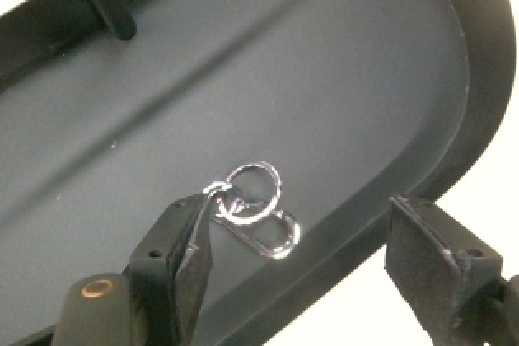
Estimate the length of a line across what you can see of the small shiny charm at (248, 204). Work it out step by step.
Real span: about 4.4 cm
Edges: (235, 170), (269, 257)
Apparent span = sqrt((269 - 235)^2 + (257 - 170)^2) = 93 px
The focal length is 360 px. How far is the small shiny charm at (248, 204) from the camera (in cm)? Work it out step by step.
Distance = focal length * real span / apparent span = 360 * 4.4 / 93 = 17.0 cm
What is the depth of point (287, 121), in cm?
17.0
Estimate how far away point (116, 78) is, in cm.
15.9
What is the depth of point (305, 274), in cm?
16.9
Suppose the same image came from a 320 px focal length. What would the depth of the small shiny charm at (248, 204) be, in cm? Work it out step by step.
Distance = focal length * real span / apparent span = 320 * 4.4 / 93 = 15.1 cm
